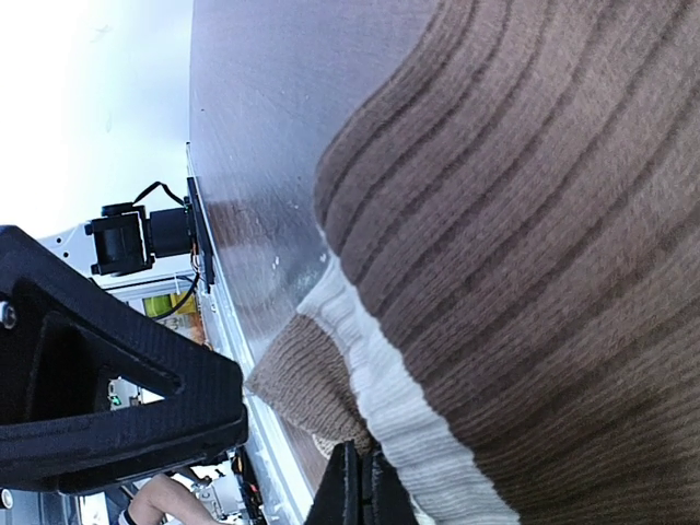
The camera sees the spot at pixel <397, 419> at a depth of 2.9 inches.
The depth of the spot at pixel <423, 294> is 2.4 inches.
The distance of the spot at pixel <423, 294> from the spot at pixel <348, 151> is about 1.2 inches.
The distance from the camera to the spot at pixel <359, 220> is 2.9 inches.
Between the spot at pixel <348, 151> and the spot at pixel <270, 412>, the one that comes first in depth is the spot at pixel <348, 151>.
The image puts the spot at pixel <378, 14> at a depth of 2.6 inches.
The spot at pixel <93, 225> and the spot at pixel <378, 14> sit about 16.6 inches from each other.
